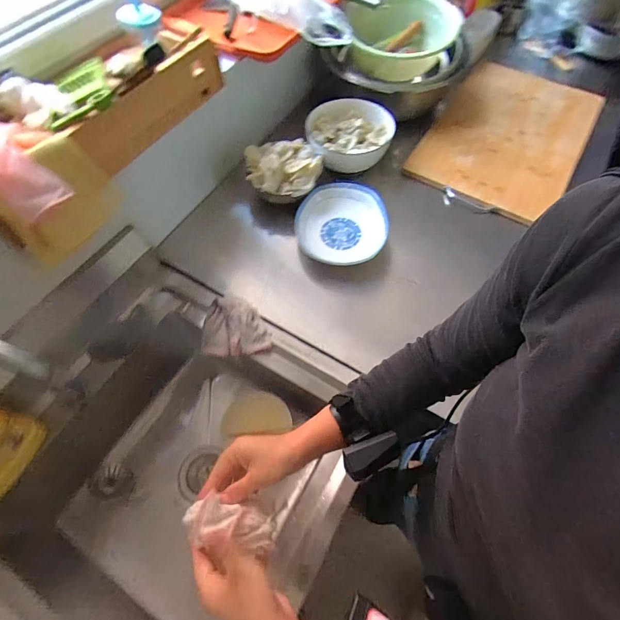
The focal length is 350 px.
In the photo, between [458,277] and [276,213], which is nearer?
[458,277]

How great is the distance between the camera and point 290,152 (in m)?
0.80

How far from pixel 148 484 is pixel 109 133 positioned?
685 mm

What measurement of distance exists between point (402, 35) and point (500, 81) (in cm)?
35.0

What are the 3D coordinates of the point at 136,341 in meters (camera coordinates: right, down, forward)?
(-0.360, 0.065, 0.734)

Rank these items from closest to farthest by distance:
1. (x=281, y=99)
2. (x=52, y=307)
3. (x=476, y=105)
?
(x=52, y=307)
(x=281, y=99)
(x=476, y=105)

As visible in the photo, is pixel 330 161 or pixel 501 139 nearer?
pixel 330 161

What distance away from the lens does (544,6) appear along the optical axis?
1198mm

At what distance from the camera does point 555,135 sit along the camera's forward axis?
0.99 meters

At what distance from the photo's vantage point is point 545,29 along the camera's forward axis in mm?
1214

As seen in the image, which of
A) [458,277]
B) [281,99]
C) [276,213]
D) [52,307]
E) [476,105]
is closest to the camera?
[52,307]

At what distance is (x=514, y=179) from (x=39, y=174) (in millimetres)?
996

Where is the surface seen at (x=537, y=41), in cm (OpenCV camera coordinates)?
(79.1, -93.4, 122.4)

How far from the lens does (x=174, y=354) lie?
78.1cm

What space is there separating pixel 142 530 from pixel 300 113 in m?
1.10

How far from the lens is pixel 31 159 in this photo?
46.6 centimetres

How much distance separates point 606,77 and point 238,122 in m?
1.16

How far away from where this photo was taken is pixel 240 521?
0.38 meters

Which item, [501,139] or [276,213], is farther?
[501,139]

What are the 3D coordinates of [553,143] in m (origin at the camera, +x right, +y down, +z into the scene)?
(0.673, -0.459, 0.973)

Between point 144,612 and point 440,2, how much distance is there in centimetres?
172.1

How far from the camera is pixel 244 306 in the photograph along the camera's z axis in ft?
2.30

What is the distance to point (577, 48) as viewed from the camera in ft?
3.97
